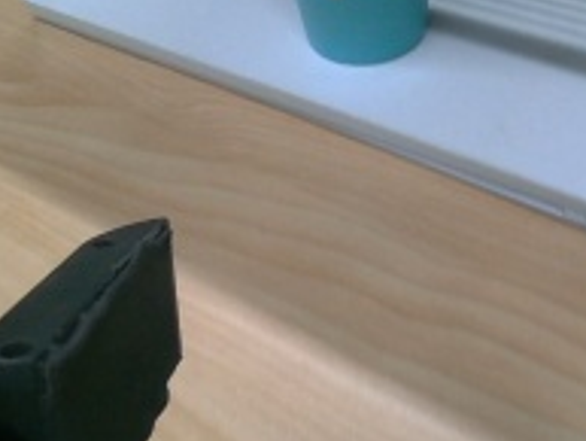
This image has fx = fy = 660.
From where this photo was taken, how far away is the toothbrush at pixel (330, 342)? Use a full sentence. I'd need a view that shows the toothbrush, and this one doesn't.
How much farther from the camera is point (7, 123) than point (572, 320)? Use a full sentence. The difference in camera distance, point (7, 123) minus point (572, 320), is 12.4 centimetres.
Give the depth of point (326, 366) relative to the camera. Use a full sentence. The estimated depth of point (326, 366) from the camera is 23.2 centimetres.
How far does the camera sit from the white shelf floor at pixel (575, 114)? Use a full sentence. The white shelf floor at pixel (575, 114) lies at roughly 28.3 centimetres from the camera.
